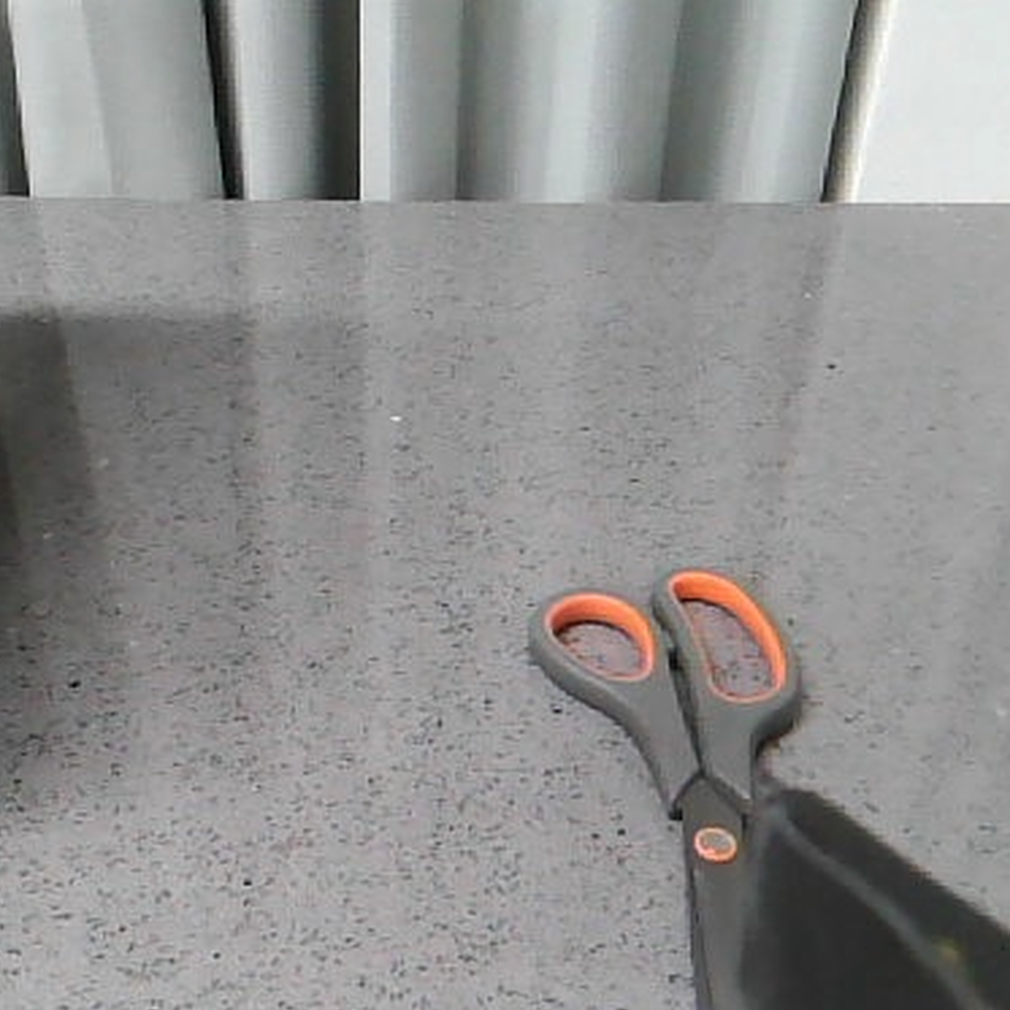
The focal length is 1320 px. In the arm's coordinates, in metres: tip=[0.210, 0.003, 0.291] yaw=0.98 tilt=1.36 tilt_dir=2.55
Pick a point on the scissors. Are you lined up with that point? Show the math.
Scissors: pixel (699, 735)
Spot straight below the gripper: below the picture
Offset right in the picture ≈ 0.093 m
Offset up in the picture ≈ 0.199 m
Picture right, in the arm's axes = (cos(yaw), sin(yaw)) = (cos(0.98), sin(0.98)) = (0.557, 0.830)
Picture up, in the arm's axes = (-sin(yaw), cos(yaw)) = (-0.830, 0.557)
Move = offset right · picture right + offset up · picture up = 0.093 · (0.557, 0.830) + 0.199 · (-0.830, 0.557) = (-0.113, 0.188) m
New position = tip + move = (0.210, 0.003) + (-0.113, 0.188) = (0.097, 0.191) m
Distance to move = √((-0.113)² + 0.188²) = 0.219 m
Lined up (within 0.02 m)? 0.219 ≥ 0.02, so no
